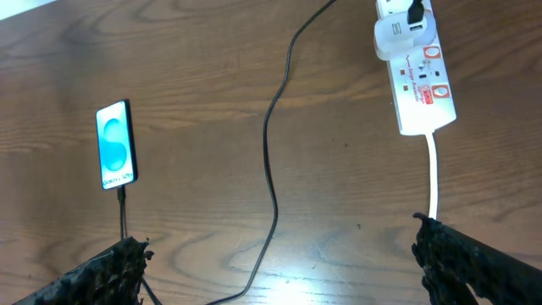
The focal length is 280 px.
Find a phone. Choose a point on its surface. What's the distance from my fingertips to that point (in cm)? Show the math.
Where the fingertips would meet: pixel (267, 252), depth ≈ 9.5 cm
Phone: pixel (113, 119), depth ≈ 51.4 cm
Ahead = object depth - fingertip depth = 51.4 - 9.5 = 41.9 cm
Right of the fingertips ≈ -29.0 cm
Down from the fingertips ≈ -9.5 cm
Distance = √(ahead² + right² + down²) = √(41.9² + (-29.0)² + (-9.5)²) = 51.8 cm
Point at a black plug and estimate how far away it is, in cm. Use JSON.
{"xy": [415, 16], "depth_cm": 33.1}
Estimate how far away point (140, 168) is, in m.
0.491
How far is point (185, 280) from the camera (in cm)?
43.3
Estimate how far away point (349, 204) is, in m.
0.379
